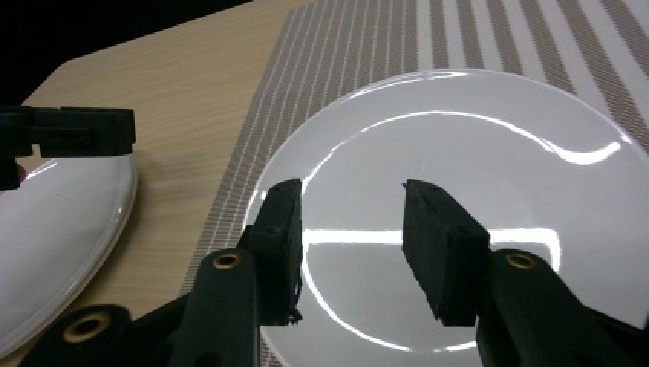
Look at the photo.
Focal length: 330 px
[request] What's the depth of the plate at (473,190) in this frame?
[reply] 0.188 metres
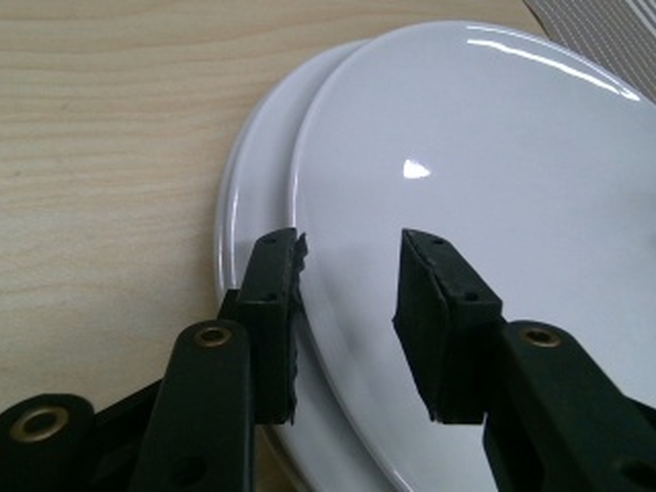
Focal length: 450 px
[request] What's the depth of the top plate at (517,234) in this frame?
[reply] 0.177 metres
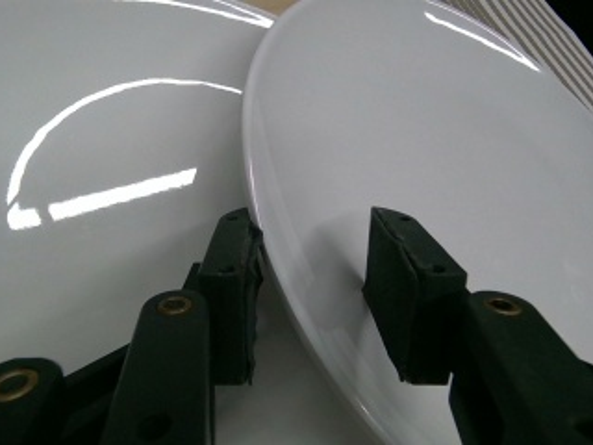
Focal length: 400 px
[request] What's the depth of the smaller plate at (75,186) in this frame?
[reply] 0.118 metres
